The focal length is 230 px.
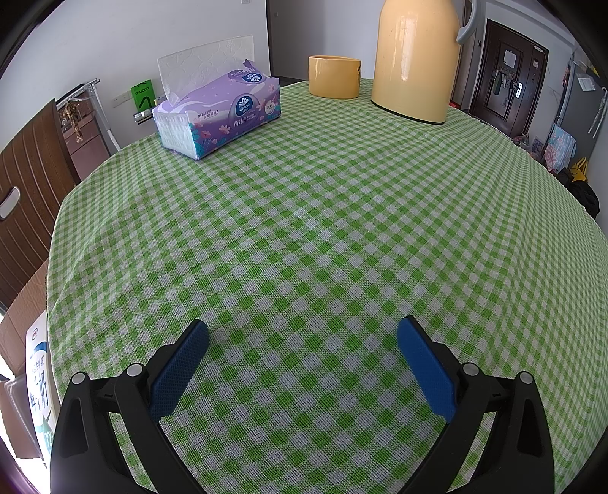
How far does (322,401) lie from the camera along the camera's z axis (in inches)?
3.37

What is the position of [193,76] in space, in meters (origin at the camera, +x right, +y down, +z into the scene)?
(-0.108, -0.178, 0.164)

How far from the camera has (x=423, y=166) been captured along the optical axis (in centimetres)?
19.2

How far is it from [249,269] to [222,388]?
0.065 meters

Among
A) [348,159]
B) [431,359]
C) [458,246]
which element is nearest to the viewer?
[431,359]

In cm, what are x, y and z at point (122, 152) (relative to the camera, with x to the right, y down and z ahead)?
(-26.3, -15.1, 24.3)

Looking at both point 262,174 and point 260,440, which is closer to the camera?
point 260,440

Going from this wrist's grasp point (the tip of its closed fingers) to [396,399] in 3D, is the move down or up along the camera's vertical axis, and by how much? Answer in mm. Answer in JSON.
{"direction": "down", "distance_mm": 30}

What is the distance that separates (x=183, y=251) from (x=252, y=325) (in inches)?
2.67

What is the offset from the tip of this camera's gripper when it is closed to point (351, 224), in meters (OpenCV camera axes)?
(0.032, -0.055, 0.014)

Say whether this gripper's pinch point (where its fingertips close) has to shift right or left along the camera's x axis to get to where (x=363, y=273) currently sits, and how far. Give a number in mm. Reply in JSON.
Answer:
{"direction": "right", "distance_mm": 34}

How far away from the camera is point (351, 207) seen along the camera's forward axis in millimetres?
154

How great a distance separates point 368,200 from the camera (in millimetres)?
158

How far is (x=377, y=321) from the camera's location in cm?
10.7

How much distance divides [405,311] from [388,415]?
53 mm

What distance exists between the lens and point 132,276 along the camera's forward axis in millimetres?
122

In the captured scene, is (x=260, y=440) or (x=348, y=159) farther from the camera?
(x=348, y=159)

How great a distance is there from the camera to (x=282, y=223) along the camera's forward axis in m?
0.145

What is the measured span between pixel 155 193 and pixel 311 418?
0.203 metres

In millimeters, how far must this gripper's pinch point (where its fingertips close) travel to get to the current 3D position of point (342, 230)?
57

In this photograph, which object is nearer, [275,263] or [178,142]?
[275,263]

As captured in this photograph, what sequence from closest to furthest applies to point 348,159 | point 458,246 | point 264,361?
point 264,361 < point 458,246 < point 348,159

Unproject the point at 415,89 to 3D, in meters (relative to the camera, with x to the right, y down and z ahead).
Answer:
(0.160, -0.233, 0.238)

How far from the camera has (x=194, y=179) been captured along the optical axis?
180mm

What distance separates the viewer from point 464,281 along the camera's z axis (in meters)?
0.118

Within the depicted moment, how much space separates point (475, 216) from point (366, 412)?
169mm

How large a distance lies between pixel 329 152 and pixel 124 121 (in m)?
1.348
